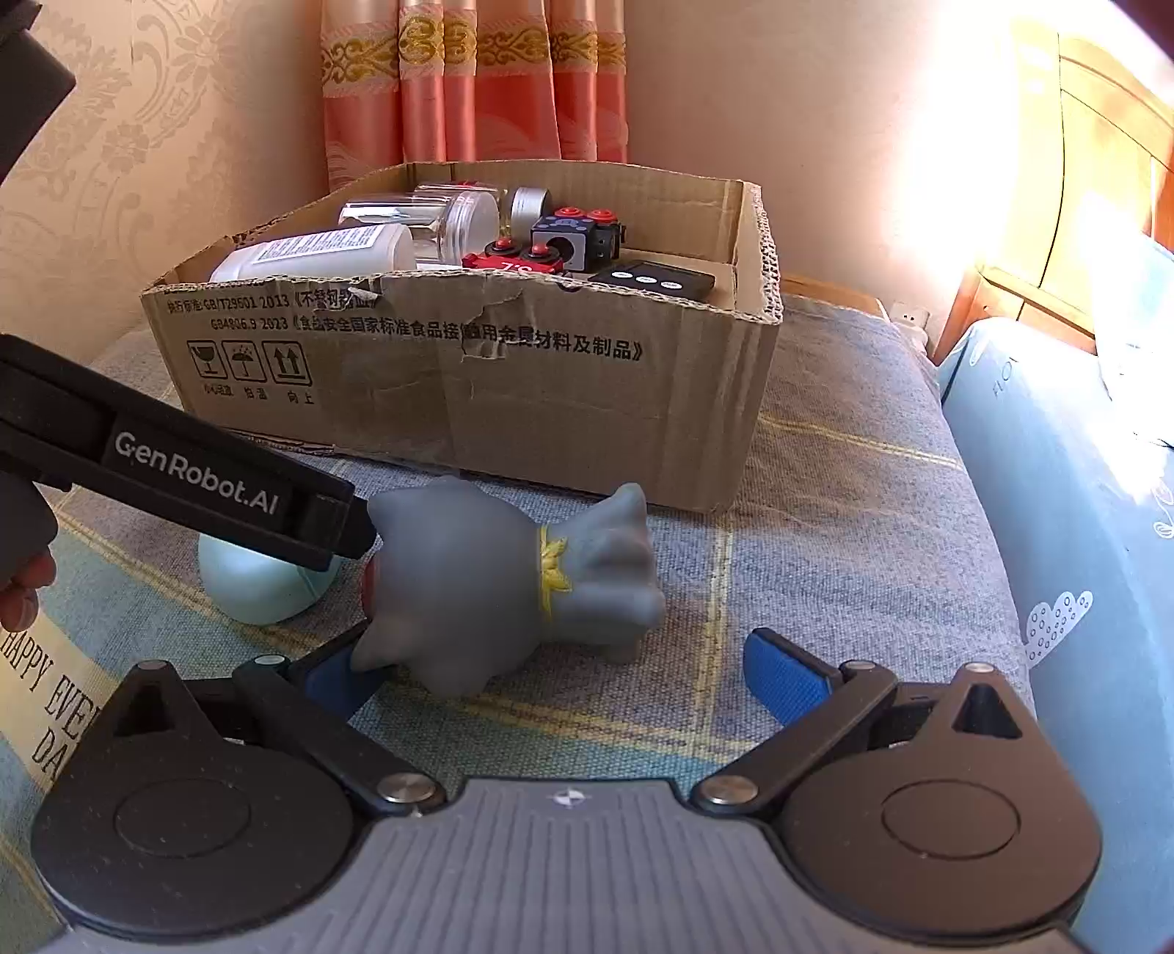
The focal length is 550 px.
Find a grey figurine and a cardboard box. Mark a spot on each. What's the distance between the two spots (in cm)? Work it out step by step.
Grey figurine: pixel (470, 584), depth ≈ 12.2 cm
Cardboard box: pixel (621, 385), depth ≈ 15.5 cm
Offset across the image ≈ 6.4 cm
Depth offset = 15.5 - 12.2 = 3.3 cm
Total distance = √(offset across the image² + depth offset²) = √(6.4² + 3.3²) = 7.2 cm
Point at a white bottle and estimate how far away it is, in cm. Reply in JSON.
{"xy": [373, 249], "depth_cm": 18.2}
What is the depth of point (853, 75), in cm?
64.7
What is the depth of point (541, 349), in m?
0.153
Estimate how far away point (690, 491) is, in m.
0.176
